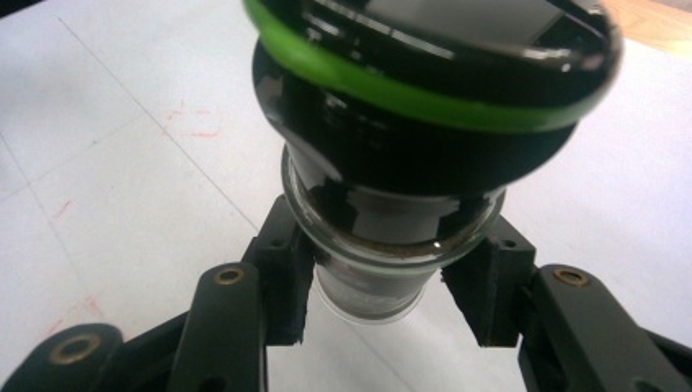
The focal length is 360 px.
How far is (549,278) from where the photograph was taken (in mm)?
66

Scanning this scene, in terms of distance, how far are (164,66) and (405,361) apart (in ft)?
0.960

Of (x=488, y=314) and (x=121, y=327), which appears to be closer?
(x=488, y=314)

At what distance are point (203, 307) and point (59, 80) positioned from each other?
1.141 ft

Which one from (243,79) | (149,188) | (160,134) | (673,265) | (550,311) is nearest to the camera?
(550,311)

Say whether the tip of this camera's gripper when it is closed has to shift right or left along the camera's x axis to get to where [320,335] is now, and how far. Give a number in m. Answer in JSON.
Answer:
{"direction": "left", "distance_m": 0.021}

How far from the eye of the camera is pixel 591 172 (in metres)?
0.212

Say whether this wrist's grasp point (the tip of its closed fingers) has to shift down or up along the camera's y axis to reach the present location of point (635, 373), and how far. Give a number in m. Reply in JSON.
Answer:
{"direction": "down", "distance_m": 0.017}

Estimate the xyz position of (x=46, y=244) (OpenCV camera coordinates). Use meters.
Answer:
(-0.183, 0.030, 0.215)

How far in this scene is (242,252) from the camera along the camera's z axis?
20.2 cm

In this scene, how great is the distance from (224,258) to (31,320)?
107 mm

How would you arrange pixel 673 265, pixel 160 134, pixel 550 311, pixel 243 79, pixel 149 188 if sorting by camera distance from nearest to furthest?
1. pixel 550 311
2. pixel 673 265
3. pixel 149 188
4. pixel 160 134
5. pixel 243 79

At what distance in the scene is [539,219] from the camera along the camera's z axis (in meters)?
0.198

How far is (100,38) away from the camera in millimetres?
327

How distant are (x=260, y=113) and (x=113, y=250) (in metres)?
0.130

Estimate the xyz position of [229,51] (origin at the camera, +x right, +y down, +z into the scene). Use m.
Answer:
(-0.099, -0.123, 0.302)

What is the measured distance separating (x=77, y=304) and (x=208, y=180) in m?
0.098

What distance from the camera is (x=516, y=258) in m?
0.070

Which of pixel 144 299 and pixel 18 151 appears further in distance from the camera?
pixel 18 151

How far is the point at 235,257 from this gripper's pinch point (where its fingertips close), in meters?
0.117

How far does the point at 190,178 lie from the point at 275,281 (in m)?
0.186

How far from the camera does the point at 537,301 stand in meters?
0.066

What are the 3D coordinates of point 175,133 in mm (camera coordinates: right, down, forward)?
(-123, -45, 256)

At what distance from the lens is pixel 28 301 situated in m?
0.197

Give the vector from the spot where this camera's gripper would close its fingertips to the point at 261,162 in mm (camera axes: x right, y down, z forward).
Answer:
(-64, -28, 123)

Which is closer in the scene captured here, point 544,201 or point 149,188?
point 544,201

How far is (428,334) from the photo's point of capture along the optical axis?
172 mm
